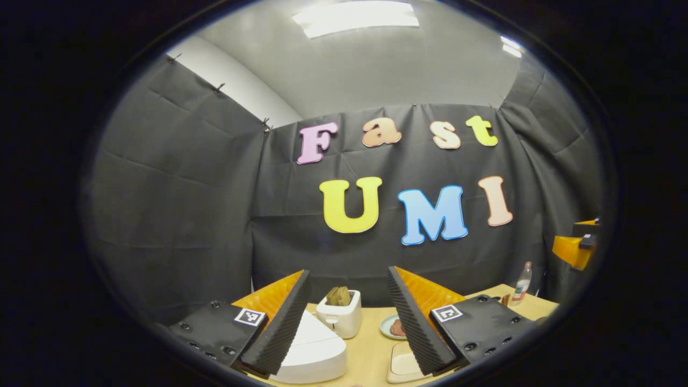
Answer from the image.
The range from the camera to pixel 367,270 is 79.6 cm.
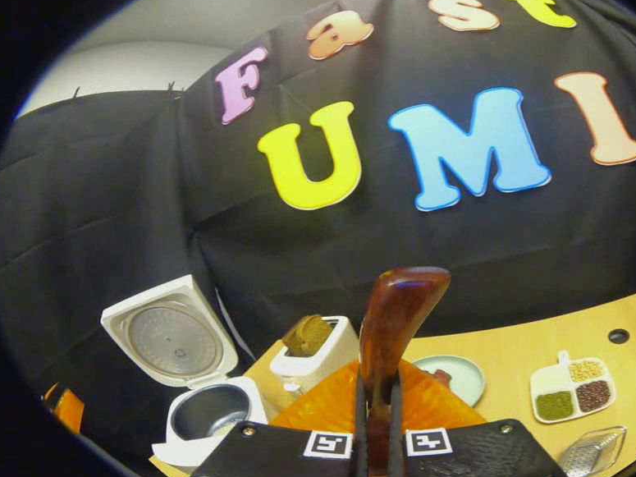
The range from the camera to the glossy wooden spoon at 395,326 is 8.6 cm.
